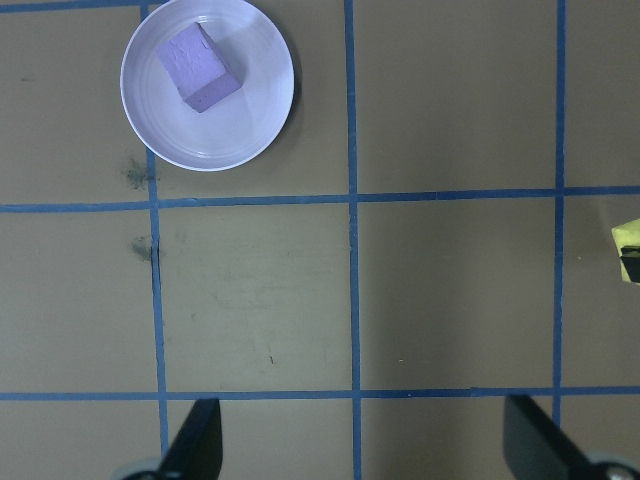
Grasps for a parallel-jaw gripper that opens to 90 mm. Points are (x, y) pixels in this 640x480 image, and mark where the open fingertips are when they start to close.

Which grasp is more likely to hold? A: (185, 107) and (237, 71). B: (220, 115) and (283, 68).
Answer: A

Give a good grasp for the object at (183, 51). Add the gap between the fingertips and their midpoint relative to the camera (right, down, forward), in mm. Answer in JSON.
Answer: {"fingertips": [[170, 87], [230, 49]], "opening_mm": 79, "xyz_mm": [-139, -187, 513]}

